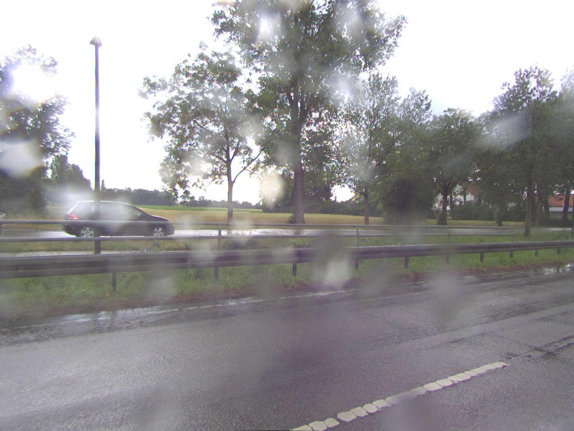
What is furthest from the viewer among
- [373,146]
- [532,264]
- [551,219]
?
[551,219]

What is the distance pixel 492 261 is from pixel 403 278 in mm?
4847

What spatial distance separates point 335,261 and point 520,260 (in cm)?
701

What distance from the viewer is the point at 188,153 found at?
2201cm

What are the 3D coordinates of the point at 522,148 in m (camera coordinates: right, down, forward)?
(18.12, -4.92, 27.72)

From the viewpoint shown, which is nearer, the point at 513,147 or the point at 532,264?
the point at 532,264

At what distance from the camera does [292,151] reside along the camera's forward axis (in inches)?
968

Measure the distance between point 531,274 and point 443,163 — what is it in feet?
95.3

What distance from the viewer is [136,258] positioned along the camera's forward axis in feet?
20.7

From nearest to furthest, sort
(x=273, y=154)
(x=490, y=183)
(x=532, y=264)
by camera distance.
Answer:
1. (x=532, y=264)
2. (x=273, y=154)
3. (x=490, y=183)

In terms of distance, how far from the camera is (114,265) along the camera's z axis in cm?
607

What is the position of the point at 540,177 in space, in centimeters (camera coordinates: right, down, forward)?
(1992, -282, 2832)

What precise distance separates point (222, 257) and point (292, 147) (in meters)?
22.3

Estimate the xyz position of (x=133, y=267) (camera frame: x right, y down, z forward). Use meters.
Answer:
(-2.73, 0.88, 6.19)

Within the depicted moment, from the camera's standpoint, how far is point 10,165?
1.90 m

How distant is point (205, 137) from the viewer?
22.4m

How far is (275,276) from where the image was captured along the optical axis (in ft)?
25.3

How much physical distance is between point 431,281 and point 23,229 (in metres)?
8.19

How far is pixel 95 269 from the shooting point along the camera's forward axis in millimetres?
5947

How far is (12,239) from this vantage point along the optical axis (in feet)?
6.57

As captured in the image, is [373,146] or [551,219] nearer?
[373,146]

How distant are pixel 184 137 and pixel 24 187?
836 inches

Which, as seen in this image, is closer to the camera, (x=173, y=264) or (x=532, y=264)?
(x=173, y=264)
